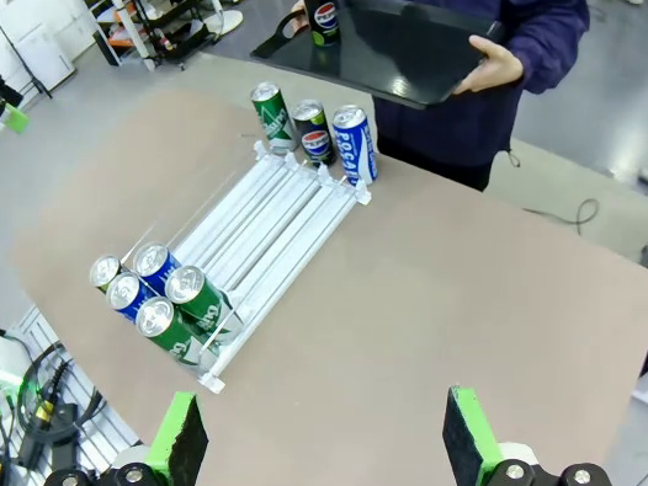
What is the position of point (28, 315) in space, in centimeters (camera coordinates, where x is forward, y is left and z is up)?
(93.7, 73.8, -17.4)

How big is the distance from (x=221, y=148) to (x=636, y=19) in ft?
10.237

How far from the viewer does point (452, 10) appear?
2.069 ft

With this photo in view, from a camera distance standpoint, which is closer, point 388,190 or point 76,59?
point 388,190

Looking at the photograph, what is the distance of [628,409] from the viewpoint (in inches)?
47.54

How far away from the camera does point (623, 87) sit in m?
1.943

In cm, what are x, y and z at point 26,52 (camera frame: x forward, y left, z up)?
(299.7, 256.2, 166.2)

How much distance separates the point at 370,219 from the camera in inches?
26.71

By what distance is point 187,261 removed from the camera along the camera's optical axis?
2.319ft

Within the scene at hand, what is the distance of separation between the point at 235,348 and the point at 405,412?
24.9cm

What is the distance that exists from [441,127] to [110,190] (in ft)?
2.260

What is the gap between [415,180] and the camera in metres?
0.702

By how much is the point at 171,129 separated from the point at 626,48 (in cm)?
267.4

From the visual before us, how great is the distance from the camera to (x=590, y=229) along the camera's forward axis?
5.095ft

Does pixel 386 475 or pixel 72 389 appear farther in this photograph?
pixel 72 389

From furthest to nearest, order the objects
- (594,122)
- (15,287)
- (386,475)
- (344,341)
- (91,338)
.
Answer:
(15,287), (594,122), (91,338), (344,341), (386,475)

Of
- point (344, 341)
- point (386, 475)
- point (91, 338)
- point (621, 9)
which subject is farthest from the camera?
point (621, 9)

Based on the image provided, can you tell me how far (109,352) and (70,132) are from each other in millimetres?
2773

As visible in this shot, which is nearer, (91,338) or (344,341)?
(344,341)

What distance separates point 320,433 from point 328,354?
10.5 centimetres

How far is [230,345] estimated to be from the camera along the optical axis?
60.4 cm

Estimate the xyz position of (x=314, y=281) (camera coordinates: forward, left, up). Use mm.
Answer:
(640, 13, -55)

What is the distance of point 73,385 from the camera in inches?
31.63
